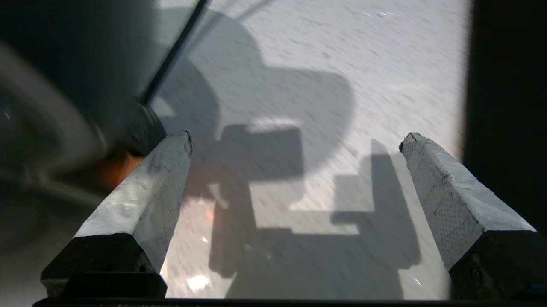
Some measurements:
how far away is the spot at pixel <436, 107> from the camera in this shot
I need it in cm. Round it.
17 cm

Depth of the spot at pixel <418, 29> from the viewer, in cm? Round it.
19 cm

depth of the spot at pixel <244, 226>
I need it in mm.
153 mm

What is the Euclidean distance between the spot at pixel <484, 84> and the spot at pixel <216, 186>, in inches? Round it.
7 in

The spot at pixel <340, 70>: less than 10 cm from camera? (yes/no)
no

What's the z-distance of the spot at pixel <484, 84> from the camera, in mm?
170 mm

